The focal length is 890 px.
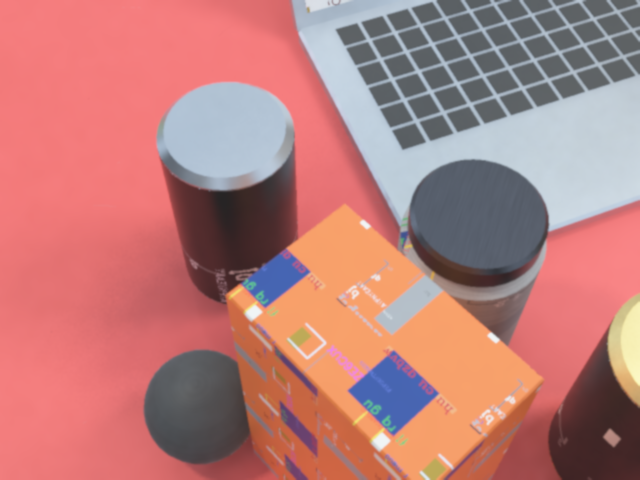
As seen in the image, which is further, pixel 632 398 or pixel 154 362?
pixel 154 362

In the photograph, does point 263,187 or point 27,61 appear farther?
point 27,61

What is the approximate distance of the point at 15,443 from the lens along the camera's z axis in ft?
1.532

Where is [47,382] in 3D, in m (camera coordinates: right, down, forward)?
(-0.148, 0.077, 0.485)

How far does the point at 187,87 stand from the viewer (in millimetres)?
598

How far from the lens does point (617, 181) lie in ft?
1.782

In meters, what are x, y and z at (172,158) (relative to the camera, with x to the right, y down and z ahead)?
(-0.068, -0.038, 0.414)

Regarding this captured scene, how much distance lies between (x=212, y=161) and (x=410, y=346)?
15.1 cm

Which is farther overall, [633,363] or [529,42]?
[529,42]

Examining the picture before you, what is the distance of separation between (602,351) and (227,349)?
20.9 centimetres

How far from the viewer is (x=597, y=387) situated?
382 millimetres

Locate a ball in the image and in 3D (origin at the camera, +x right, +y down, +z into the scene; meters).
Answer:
[197, 407], at (-0.058, 0.079, 0.420)

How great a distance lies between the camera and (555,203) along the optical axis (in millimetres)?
534

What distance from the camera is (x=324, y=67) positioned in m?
0.592

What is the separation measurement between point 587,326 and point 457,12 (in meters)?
0.242

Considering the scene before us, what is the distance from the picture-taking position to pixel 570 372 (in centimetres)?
48.9

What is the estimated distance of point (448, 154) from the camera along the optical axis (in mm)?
554

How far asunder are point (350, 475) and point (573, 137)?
1.014 ft
